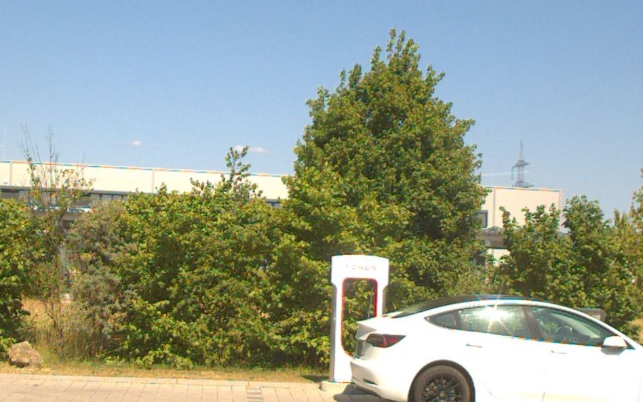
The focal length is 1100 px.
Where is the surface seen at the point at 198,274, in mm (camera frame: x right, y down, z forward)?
(-1940, 1100, 17122)

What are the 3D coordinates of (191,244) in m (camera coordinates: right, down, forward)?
(-2.02, 0.64, 16.92)

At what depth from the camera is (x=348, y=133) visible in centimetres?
2051

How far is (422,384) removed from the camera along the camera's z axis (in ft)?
42.1

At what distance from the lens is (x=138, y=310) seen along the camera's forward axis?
56.6ft

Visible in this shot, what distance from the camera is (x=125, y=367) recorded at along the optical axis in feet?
54.7

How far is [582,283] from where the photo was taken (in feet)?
58.4

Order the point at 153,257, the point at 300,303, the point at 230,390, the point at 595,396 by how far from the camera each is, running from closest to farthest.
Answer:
the point at 595,396 → the point at 230,390 → the point at 153,257 → the point at 300,303

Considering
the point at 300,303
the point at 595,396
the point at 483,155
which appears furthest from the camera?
the point at 483,155

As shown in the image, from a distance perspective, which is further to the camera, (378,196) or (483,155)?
(483,155)

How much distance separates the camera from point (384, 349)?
42.6 feet

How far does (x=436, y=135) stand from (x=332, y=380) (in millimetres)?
6680

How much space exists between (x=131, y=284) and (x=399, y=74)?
7.15 meters

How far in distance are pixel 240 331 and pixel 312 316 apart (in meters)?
1.19

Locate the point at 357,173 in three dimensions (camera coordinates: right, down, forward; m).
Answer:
(0.65, -0.47, 19.98)

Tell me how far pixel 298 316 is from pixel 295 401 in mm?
3762

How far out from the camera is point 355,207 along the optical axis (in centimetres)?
1998

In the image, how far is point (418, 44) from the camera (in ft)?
69.8

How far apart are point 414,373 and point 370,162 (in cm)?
811

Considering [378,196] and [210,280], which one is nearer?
[210,280]

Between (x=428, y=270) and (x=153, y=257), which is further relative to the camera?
(x=428, y=270)

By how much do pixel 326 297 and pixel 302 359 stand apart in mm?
1424

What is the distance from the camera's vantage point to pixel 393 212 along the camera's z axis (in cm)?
1768
